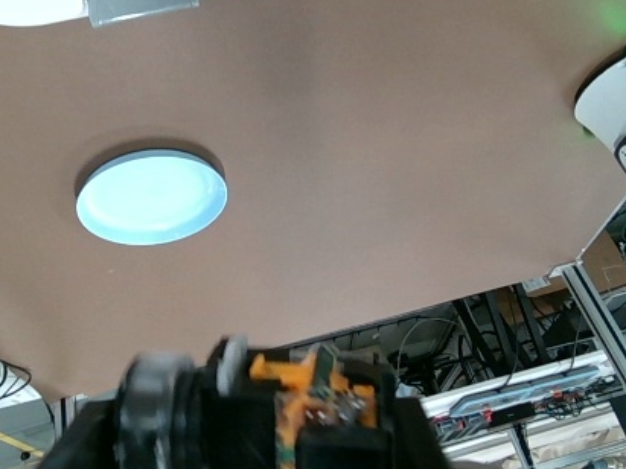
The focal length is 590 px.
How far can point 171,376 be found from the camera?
0.15 meters

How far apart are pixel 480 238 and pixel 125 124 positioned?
73.2 centimetres

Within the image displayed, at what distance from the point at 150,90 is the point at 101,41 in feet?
0.26

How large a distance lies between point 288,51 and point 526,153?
472 millimetres

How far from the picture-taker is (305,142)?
743 mm

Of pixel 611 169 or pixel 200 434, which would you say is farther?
pixel 611 169

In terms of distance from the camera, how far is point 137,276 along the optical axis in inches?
35.84

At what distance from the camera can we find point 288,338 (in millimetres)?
1308

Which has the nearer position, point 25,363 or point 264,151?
point 264,151

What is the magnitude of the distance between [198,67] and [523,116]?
471 millimetres

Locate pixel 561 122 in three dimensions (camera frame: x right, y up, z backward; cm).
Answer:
(36.4, 16.5, -86.7)

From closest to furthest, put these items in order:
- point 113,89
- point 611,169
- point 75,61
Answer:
point 75,61, point 113,89, point 611,169

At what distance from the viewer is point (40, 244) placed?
2.534 feet

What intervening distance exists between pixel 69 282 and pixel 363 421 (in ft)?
2.68

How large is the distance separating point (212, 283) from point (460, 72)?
53.0cm

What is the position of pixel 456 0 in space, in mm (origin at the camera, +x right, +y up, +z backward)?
(150, 246, -612)

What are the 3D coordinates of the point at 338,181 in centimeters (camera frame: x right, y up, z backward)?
(3.6, 7.5, -84.0)

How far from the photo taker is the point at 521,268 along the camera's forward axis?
133.1 cm

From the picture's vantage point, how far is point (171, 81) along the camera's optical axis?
59.9cm

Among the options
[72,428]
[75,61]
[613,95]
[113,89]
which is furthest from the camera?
[613,95]

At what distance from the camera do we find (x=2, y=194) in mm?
669

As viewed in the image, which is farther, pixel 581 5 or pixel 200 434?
pixel 581 5

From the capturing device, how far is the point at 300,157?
2.519ft
